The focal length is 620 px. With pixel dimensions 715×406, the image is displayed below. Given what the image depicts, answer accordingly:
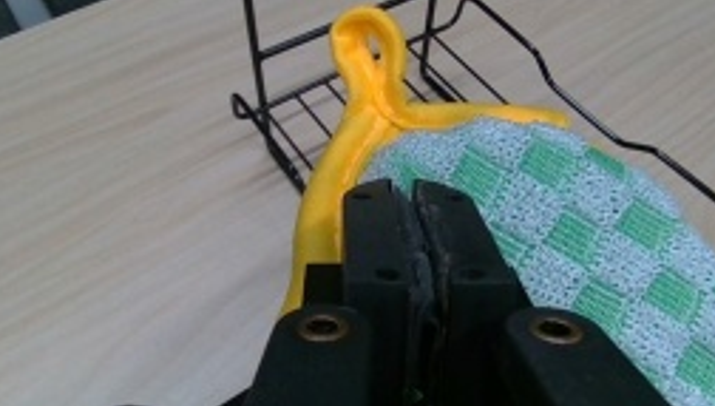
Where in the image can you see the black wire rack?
(486, 75)

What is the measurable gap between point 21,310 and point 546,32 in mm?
342

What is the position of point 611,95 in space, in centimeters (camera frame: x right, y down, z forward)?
(15.1, -6.4, 36.8)

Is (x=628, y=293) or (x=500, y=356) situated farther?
(x=628, y=293)

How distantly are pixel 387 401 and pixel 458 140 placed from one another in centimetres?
7.3

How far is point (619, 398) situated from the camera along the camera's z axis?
0.202 feet

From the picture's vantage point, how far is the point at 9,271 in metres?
0.29

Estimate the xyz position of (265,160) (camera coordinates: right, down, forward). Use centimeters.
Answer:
(-5.0, -2.3, 33.2)

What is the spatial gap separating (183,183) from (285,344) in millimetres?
267

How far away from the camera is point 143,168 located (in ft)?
1.07

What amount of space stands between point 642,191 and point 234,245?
20.6cm

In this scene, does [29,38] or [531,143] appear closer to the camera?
[531,143]

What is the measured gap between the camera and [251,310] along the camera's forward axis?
11.12 inches

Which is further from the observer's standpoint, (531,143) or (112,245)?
(112,245)

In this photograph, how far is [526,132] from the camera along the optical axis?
14.3cm

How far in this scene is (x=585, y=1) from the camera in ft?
1.38

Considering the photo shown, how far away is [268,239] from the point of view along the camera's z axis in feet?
1.00

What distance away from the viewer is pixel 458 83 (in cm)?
36.9
